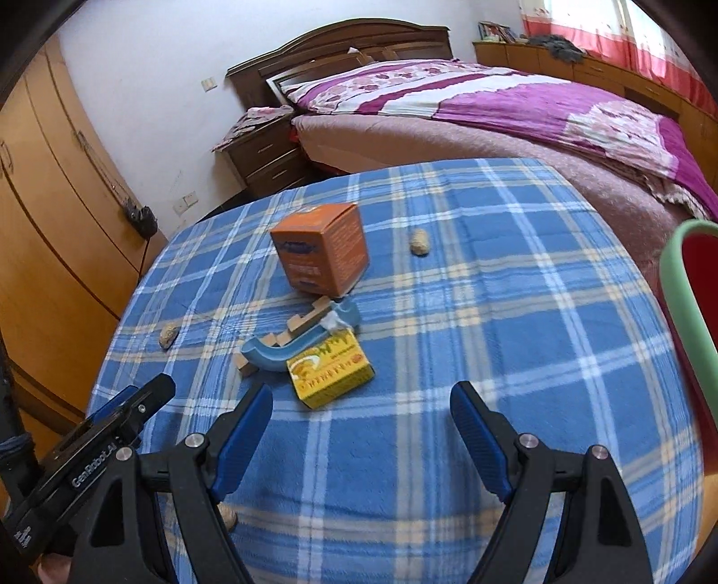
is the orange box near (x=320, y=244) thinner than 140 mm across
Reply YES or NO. YES
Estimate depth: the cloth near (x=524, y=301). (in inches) I'd say 5.8 in.
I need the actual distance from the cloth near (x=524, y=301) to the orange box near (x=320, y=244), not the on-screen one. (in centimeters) approx 12.8 cm
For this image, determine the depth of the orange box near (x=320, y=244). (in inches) Its depth is about 6.0 in.
